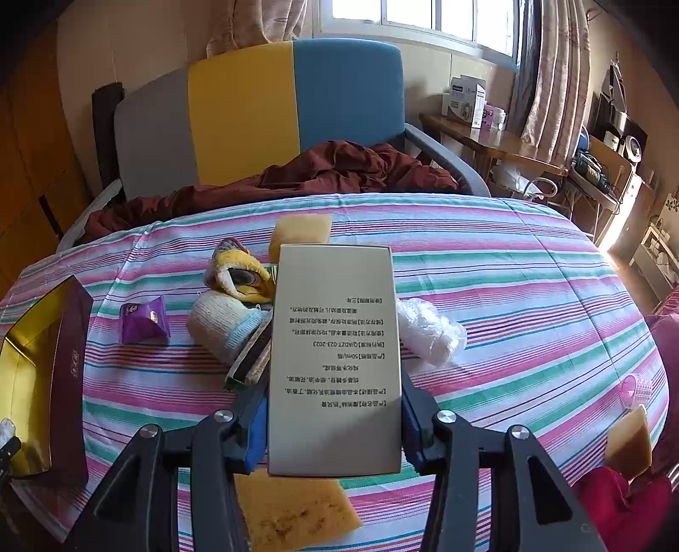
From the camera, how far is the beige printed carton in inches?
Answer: 3.6 inches.
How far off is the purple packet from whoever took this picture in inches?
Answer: 8.2 inches.
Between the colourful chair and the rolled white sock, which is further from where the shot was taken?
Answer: The colourful chair.
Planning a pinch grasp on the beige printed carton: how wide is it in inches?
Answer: 1.9 inches.
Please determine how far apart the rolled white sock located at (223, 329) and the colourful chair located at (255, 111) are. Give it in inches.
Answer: 31.5 inches.
